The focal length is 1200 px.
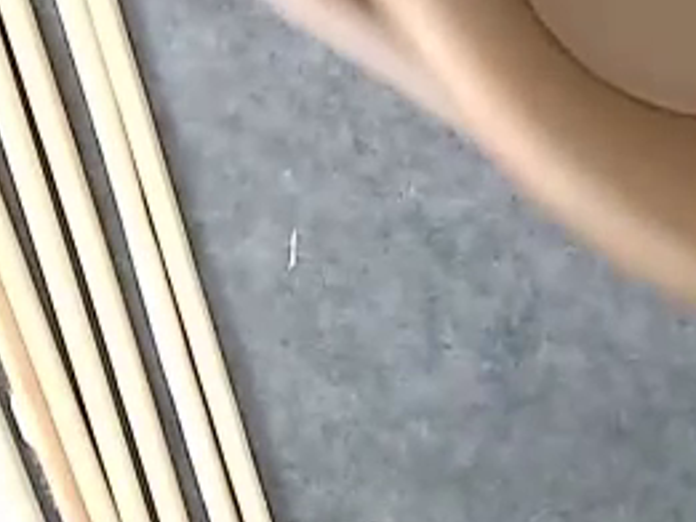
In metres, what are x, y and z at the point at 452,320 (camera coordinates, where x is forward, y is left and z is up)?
(0.247, -0.021, -0.012)

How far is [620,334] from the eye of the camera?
246 millimetres

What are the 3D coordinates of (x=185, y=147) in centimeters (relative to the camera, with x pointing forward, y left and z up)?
(24.5, 3.2, 2.2)

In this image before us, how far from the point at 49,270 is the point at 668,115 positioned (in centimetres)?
15.2

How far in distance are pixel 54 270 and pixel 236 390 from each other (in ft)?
0.14

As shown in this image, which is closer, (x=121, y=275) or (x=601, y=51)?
(x=601, y=51)

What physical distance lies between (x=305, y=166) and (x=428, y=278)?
0.03 metres

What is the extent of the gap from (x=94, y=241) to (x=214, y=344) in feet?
0.10

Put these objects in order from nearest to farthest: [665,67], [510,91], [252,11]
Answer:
[510,91] < [665,67] < [252,11]

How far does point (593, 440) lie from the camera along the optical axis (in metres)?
0.25

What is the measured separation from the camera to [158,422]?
0.25m

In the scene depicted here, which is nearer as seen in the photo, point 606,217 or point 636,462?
point 606,217

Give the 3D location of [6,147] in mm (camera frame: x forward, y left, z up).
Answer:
(245, 66, 22)

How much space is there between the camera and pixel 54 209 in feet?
0.81

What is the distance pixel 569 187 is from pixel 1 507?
0.741 feet

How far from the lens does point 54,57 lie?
0.802 ft

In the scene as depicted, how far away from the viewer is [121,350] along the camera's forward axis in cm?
24.9

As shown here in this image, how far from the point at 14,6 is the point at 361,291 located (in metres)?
0.09

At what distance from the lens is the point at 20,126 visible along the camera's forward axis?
24.4 cm

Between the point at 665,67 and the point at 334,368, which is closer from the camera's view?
the point at 665,67

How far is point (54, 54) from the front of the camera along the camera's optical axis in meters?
0.24

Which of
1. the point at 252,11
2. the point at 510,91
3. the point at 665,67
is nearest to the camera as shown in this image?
the point at 510,91

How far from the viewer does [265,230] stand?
0.809ft
